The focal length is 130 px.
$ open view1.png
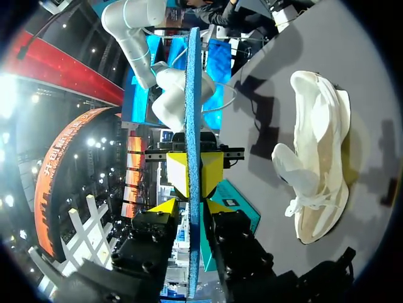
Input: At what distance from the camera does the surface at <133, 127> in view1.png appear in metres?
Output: 5.97
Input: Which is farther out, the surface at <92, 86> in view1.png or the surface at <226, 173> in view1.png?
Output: surface at <92, 86> in view1.png
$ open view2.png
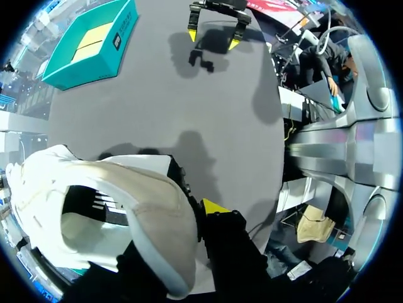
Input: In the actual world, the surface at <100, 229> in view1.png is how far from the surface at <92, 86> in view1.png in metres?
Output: 5.41
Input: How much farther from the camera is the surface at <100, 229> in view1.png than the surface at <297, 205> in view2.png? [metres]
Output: 2.51
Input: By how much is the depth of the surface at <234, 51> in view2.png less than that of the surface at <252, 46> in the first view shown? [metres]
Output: 1.18
